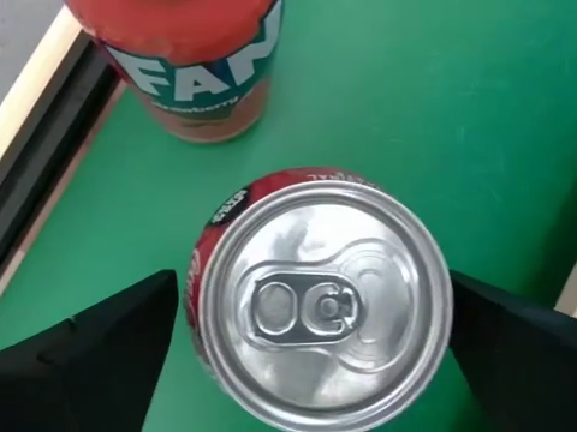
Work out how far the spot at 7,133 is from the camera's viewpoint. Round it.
approximately 18 cm
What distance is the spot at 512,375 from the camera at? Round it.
approximately 8 cm
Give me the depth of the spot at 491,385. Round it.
approximately 9 cm
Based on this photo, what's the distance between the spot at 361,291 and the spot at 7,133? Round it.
approximately 19 cm
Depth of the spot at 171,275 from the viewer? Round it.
approximately 10 cm
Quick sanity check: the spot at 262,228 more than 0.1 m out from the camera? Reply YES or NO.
NO
